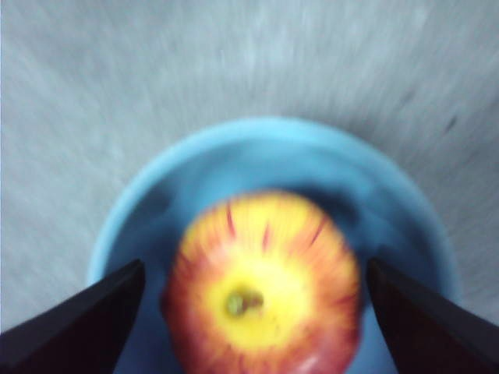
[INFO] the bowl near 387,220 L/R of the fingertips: right
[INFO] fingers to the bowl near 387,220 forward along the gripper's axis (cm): 1.2
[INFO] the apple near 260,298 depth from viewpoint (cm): 10.8
